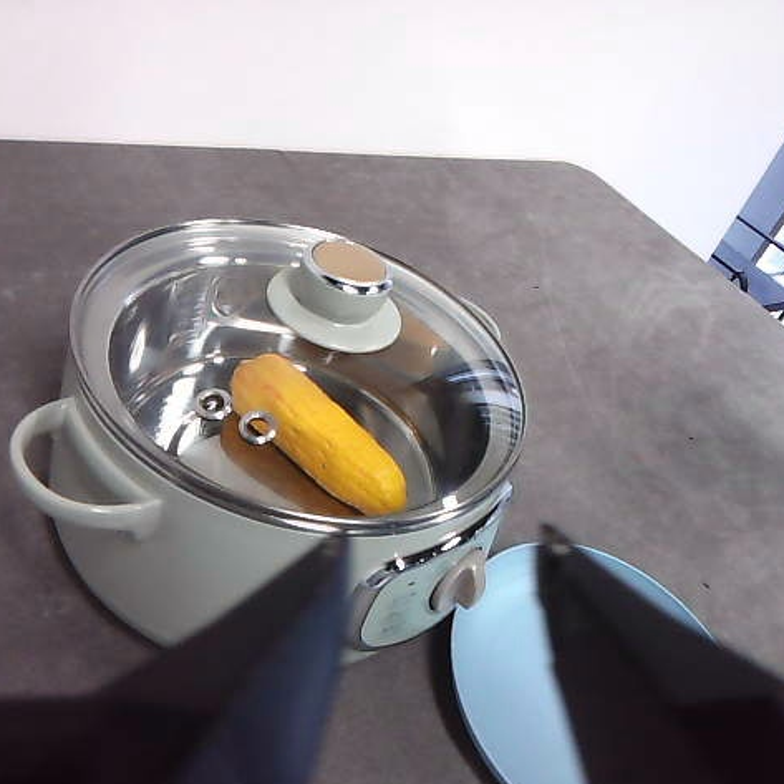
Sweeping right in the camera image, does the gripper travel toward or away from the lid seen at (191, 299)?
Answer: away from
If this photo were flipped vertically, which side would the lid be on, right or left?
Answer: left
